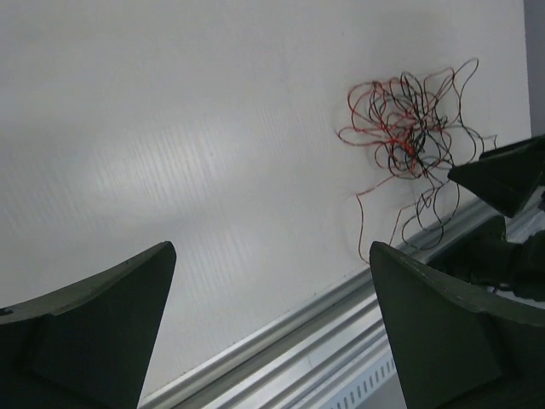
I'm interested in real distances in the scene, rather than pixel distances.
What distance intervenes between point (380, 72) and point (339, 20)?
0.251ft

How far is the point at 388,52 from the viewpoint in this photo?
0.390 metres

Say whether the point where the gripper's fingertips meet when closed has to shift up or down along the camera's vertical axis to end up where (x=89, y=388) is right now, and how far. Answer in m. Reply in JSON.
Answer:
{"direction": "down", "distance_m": 0.028}

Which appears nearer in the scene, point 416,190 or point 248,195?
point 248,195

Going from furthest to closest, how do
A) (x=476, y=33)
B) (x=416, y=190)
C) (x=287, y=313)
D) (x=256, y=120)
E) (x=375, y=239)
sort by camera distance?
1. (x=476, y=33)
2. (x=416, y=190)
3. (x=375, y=239)
4. (x=287, y=313)
5. (x=256, y=120)

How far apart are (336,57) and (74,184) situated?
277mm

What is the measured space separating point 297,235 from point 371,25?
0.251 m

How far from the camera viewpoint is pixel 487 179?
1.096ft

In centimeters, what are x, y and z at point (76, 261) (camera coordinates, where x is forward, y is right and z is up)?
(24.3, -14.5, -3.8)

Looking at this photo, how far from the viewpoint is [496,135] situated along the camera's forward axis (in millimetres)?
534

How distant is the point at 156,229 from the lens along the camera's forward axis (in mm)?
270

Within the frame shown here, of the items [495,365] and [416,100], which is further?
[416,100]

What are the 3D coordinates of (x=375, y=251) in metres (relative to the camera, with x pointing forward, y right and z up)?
(0.143, 0.044, -0.018)

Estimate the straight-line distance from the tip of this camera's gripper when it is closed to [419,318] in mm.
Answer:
69

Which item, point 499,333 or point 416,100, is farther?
point 416,100

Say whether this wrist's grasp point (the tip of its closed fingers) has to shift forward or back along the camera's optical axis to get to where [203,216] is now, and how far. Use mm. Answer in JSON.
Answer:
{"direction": "forward", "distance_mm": 141}

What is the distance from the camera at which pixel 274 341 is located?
1.122 feet

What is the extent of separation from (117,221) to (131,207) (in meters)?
0.015

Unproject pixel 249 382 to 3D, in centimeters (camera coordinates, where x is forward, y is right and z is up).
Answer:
(33.0, -2.4, -17.1)

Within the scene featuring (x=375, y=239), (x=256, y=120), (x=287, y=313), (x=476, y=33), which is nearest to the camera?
(x=256, y=120)

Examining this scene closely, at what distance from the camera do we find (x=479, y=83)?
1.623 feet

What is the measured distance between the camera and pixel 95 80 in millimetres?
238

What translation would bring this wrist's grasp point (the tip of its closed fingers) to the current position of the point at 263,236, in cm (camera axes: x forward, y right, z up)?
(17.5, -0.9, -0.9)

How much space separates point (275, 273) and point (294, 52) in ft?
0.712

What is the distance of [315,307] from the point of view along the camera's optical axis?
367 mm

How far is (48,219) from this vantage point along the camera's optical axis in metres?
0.231
